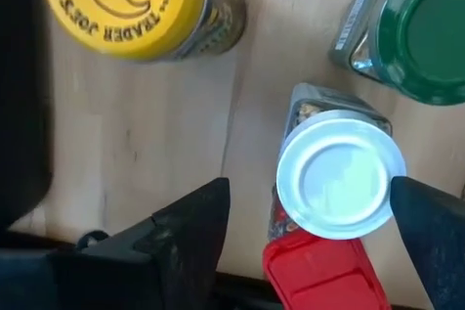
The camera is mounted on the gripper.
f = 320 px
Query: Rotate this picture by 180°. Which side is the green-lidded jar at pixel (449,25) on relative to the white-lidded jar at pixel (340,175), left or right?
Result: left
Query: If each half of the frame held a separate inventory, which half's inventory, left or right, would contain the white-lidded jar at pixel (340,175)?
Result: right
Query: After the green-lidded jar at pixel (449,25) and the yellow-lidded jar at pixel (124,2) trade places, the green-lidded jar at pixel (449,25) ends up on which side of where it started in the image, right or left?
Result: left
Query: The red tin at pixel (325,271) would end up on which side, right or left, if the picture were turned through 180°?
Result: left
